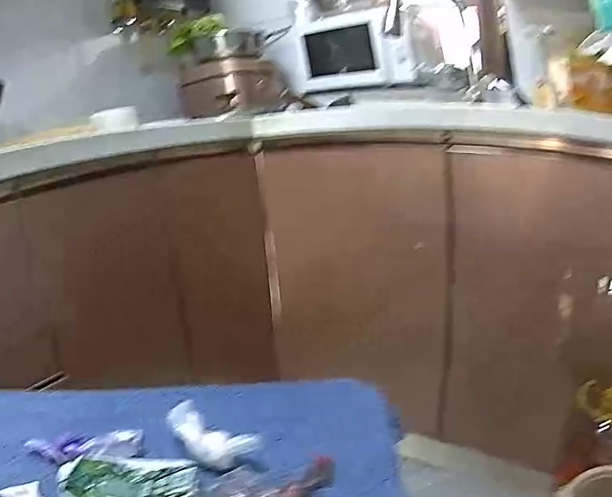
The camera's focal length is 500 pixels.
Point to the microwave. (343, 54)
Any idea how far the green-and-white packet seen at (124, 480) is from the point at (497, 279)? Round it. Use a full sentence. The actual distance between the green-and-white packet seen at (124, 480) and the point at (497, 279) is close to 31 inches.
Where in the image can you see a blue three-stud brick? I don't see any blue three-stud brick in this image.
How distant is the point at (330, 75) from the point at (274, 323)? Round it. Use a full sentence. The distance from the point at (274, 323) to the point at (330, 75) is 34 inches.
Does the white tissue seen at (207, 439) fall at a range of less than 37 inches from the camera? yes
